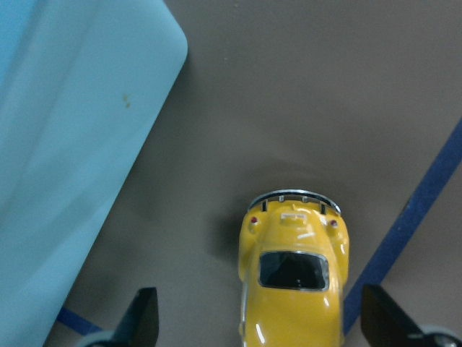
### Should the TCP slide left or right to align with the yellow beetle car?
right

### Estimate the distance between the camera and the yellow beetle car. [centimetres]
13.4 cm

